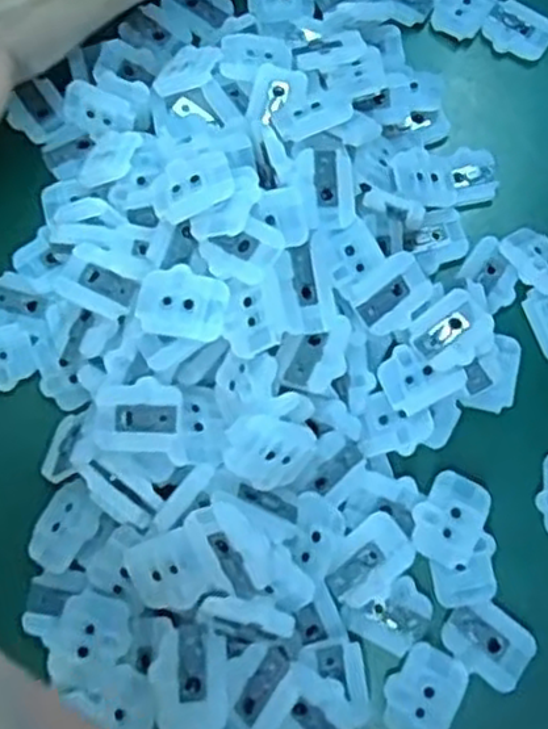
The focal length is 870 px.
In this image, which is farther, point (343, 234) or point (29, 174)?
point (29, 174)

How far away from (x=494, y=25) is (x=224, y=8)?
0.289 feet

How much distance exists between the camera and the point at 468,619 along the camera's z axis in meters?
0.24

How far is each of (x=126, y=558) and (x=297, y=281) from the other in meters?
0.08

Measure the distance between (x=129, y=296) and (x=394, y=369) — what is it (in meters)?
0.07

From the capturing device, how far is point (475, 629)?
236 mm

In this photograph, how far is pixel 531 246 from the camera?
0.808ft

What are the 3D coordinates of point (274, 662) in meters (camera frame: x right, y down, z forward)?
(0.001, 0.066, 0.220)

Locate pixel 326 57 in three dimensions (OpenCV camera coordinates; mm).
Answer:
(15, -91, 245)

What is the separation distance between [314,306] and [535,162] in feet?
0.30

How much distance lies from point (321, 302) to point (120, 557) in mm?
79

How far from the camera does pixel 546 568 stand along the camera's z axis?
0.796 ft

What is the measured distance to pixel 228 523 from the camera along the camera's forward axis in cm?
21.1

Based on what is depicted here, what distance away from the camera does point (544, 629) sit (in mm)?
242

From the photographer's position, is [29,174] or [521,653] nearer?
[521,653]

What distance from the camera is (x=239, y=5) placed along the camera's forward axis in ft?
0.87

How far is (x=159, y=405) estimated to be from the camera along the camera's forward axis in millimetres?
220

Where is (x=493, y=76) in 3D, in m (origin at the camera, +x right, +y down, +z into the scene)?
(0.070, -0.092, 0.262)

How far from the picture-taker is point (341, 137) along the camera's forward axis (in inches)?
9.16

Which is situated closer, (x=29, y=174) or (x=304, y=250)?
(x=304, y=250)

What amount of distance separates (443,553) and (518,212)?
0.326 ft
